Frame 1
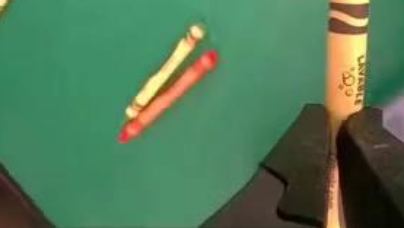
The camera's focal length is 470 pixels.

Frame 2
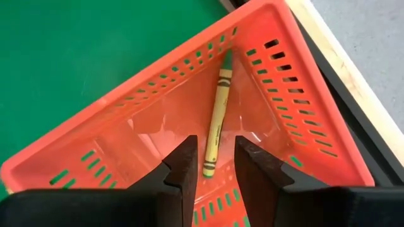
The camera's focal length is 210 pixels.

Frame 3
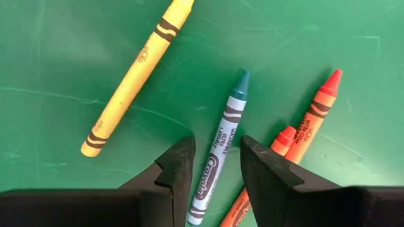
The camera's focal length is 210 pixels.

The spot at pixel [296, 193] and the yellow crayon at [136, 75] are 2.9 inches apart.
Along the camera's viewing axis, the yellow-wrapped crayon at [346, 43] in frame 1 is 3.6 inches out.
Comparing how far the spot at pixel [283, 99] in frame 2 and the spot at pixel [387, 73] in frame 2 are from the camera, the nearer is the spot at pixel [283, 99] in frame 2.
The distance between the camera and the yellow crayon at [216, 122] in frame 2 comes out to 5.7 inches.
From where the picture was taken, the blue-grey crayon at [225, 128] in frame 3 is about 4.1 inches away.
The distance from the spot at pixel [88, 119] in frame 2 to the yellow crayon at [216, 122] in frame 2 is 3.2 inches.
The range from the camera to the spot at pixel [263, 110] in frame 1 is 11.4 inches.
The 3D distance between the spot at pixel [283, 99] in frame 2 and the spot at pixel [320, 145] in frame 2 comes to 1.3 inches.
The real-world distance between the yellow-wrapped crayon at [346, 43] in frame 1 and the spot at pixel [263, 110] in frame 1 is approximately 7.8 inches.
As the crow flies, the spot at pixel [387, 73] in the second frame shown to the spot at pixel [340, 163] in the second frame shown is 3.6 inches.
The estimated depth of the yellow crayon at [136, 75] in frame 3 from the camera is 3.5 inches.
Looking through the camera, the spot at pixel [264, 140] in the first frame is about 11.6 inches away.
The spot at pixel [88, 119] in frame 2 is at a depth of 3.5 inches.
